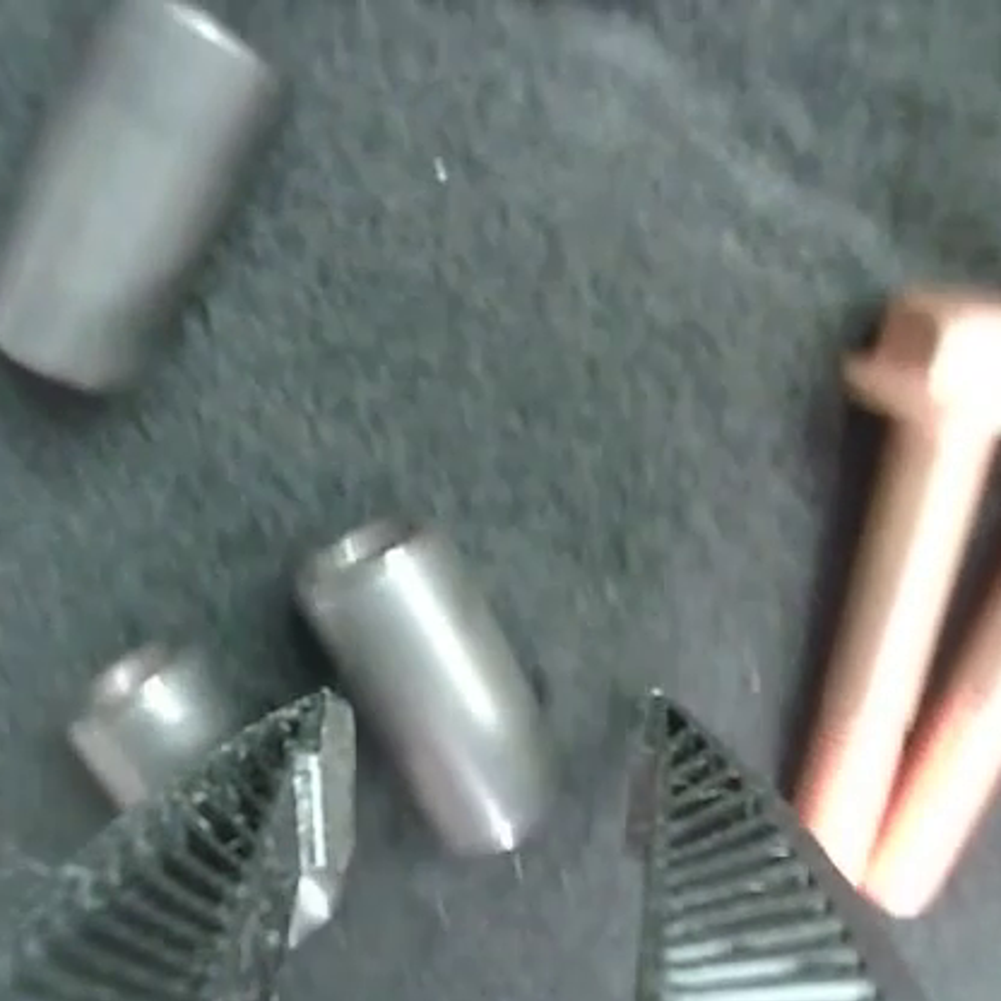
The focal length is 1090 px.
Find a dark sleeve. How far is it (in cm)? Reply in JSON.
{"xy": [431, 686], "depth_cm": 12.3}
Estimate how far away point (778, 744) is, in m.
0.139
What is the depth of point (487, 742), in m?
0.126
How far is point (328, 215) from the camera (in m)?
0.119
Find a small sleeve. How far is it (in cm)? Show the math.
Pixel: (150, 718)
Edge pixels: (86, 766), (208, 668)
Size in pixels = √((208 - 86)² + (766 - 668)²) = 156 px
Actual size ≈ 1.9 cm
Depth = focal length · actual size / size in pixels = 1090 · 1.9 / 156 = 13.3 cm
